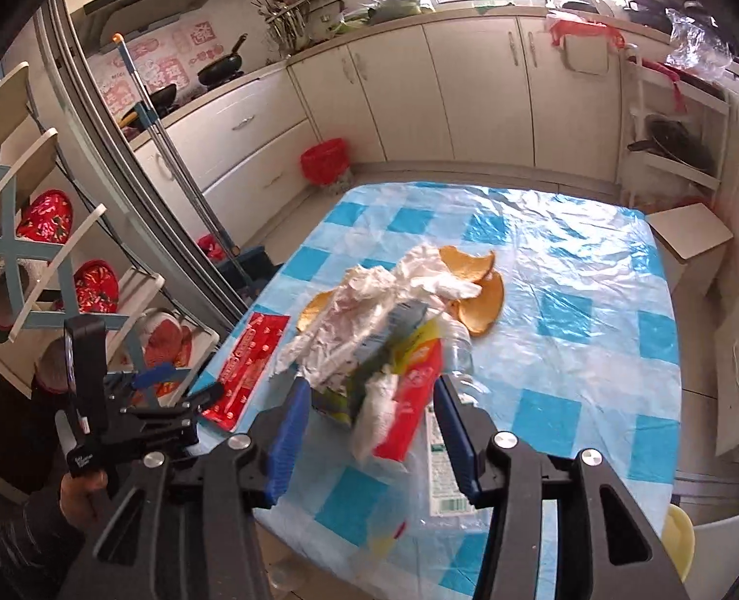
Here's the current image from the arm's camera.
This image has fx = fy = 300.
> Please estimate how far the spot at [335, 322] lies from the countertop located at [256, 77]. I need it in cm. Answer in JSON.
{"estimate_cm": 142.9}
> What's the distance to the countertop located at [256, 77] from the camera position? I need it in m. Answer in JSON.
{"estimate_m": 1.052}
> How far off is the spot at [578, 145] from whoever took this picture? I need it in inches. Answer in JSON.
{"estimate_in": 33.1}
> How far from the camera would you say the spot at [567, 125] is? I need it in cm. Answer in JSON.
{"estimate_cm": 81.1}
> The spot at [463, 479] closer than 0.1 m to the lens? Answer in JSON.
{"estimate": true}
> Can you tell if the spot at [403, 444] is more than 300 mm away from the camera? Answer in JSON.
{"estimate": false}
